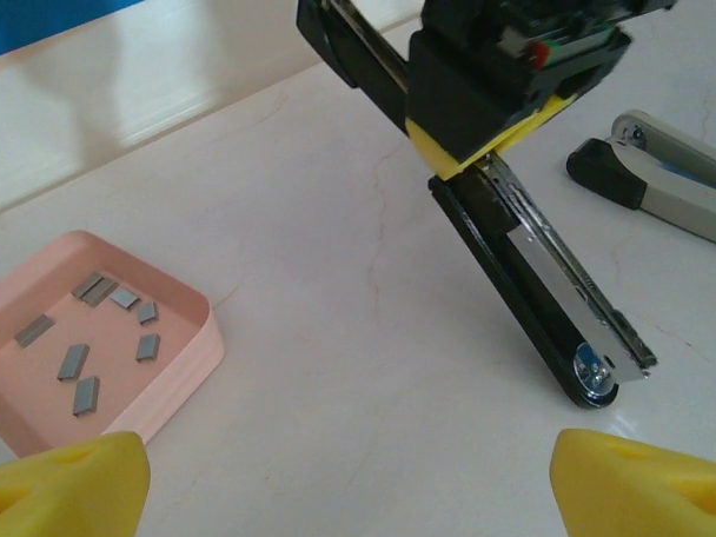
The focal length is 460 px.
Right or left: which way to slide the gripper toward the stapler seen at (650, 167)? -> right
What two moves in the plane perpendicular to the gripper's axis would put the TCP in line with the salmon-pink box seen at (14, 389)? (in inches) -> left 9.2 in / down 5.4 in
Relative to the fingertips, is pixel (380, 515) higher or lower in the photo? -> lower
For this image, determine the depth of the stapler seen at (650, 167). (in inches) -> 12.8 in
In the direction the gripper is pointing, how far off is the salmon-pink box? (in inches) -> 7.4 in
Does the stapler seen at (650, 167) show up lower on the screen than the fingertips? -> no
